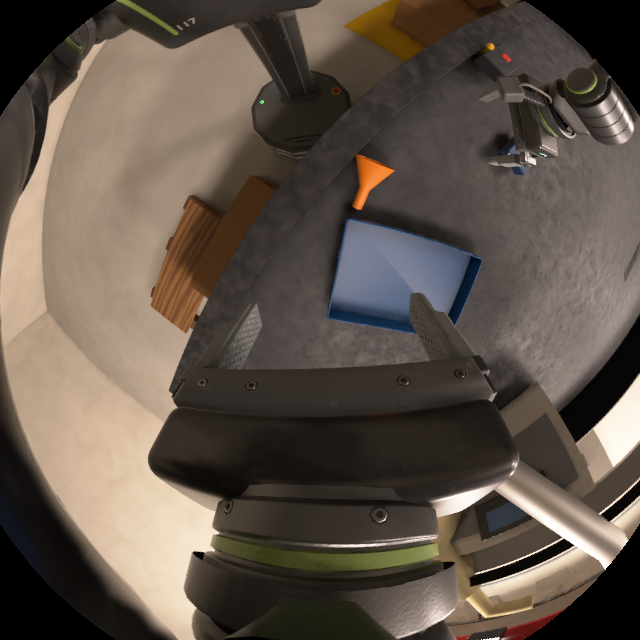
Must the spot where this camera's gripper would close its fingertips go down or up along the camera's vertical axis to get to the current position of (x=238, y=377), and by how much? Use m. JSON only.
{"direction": "down", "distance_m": 0.028}

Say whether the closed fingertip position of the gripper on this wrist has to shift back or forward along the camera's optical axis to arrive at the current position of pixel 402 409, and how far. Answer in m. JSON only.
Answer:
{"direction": "back", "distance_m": 0.103}

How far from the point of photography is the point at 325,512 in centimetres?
3.1

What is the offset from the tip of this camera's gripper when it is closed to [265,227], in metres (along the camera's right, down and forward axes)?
(-0.146, -0.223, 0.364)

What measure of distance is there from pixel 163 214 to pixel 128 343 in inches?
65.97

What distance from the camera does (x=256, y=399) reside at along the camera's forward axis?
2.67 inches

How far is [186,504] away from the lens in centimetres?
211.3

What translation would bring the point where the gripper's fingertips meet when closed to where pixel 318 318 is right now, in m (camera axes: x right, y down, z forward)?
(-0.014, 0.003, 0.547)

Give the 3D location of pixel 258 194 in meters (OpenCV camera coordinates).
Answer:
(-0.338, -0.690, 1.097)

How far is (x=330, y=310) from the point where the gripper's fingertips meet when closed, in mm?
515

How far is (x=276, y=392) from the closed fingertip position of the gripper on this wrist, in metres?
0.101

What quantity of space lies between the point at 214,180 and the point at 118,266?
1.323 meters

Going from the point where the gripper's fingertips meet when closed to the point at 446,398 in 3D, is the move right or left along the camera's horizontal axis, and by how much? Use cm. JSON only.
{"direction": "right", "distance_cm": 2.8}

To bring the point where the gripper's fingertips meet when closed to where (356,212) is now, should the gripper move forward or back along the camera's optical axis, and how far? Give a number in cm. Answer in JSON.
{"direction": "forward", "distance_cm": 37.8}

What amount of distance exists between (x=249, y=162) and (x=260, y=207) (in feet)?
1.219

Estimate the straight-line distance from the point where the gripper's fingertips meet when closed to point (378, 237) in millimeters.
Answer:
477

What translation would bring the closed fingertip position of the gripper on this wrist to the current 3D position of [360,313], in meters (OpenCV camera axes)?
(0.113, -0.012, 0.523)

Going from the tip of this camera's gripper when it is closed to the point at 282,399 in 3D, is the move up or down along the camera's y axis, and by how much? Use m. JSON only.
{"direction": "down", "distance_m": 0.032}

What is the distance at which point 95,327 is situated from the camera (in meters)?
1.963

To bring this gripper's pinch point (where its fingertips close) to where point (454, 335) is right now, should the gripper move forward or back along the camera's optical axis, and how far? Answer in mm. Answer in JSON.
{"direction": "back", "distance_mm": 60}
